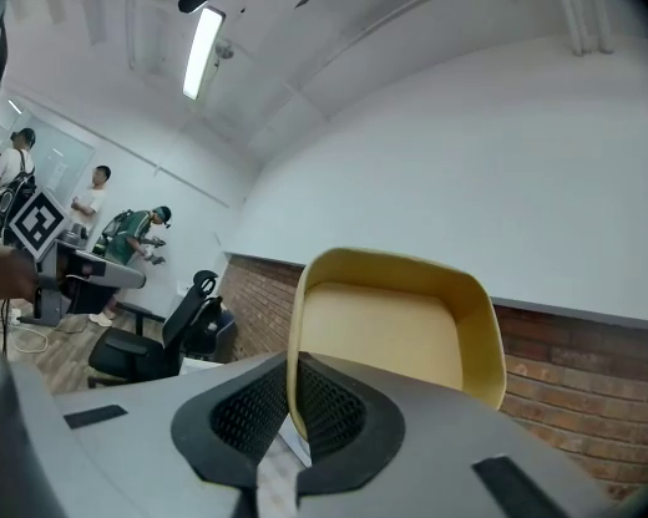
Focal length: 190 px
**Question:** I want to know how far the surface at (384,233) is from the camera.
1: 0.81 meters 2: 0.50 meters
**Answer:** 1

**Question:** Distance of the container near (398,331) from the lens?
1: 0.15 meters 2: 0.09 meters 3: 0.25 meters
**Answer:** 1

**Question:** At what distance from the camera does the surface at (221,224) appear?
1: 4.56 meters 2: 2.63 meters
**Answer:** 2

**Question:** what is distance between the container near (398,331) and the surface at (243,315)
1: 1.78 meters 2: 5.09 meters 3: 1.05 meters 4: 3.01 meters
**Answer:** 1

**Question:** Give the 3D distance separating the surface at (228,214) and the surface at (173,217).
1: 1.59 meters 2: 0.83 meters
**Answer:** 2

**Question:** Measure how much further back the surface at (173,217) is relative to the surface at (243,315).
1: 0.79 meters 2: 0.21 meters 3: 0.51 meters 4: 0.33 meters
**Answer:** 3

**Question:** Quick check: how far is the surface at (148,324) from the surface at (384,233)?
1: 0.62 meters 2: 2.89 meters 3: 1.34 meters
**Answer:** 2

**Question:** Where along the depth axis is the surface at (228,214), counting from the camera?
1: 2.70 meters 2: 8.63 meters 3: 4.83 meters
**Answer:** 1

